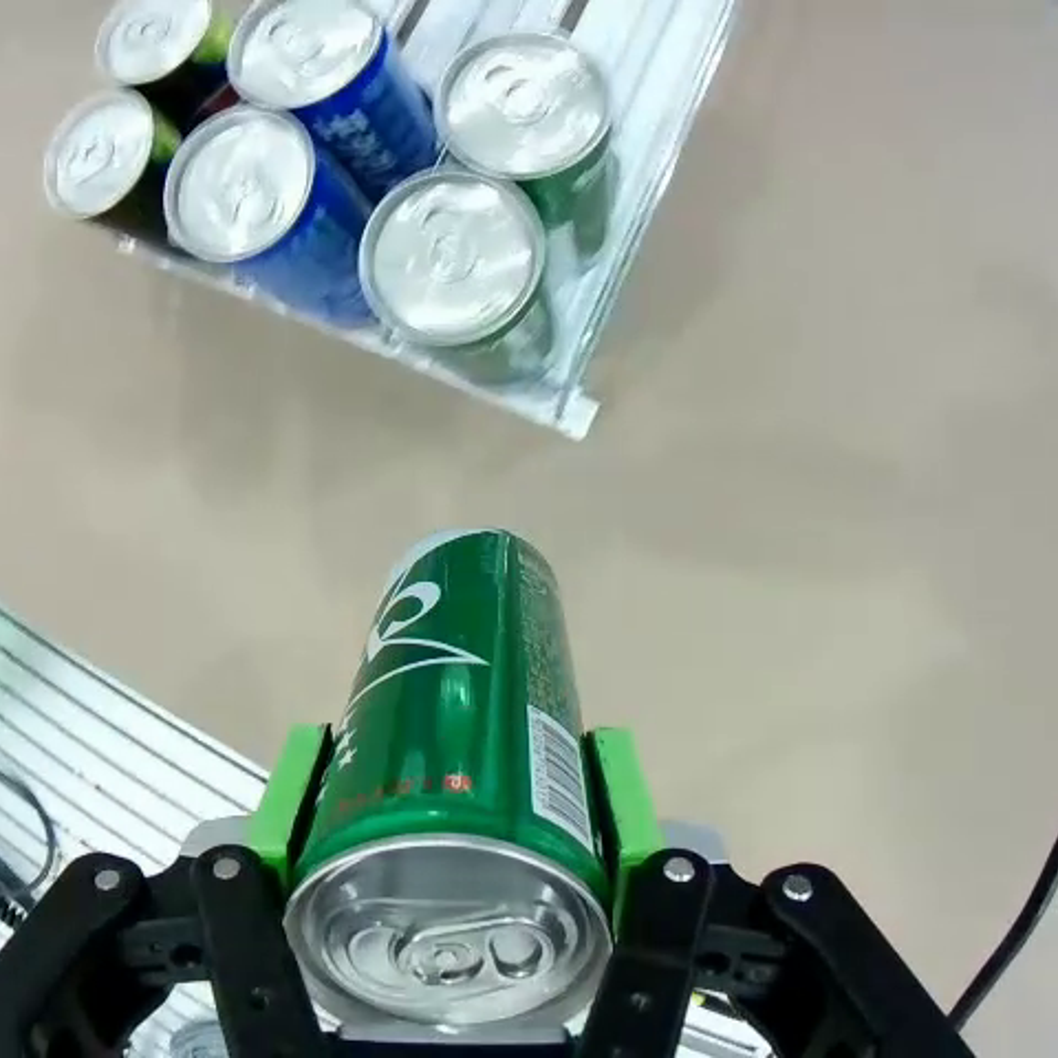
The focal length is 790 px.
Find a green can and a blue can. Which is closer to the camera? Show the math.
Green can: pixel (448, 898), depth ≈ 10.0 cm
Blue can: pixel (320, 60), depth ≈ 21.5 cm
Comparison: 10.0 < 21.5
Closer to the camera: green can
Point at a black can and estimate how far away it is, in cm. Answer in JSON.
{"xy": [109, 153], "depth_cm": 24.8}
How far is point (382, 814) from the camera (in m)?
0.10
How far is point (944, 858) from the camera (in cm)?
33.2
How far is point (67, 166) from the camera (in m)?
0.25
